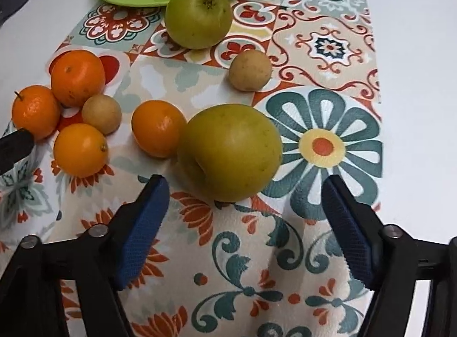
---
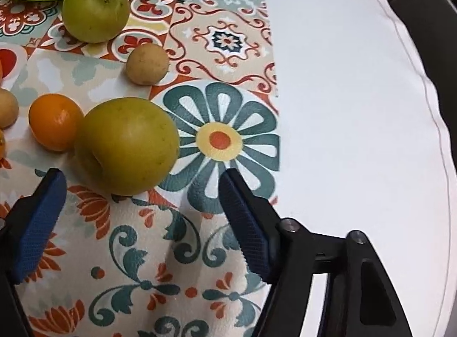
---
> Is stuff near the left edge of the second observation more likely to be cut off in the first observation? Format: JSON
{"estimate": "no"}
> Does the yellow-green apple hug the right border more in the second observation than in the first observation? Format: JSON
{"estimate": "no"}
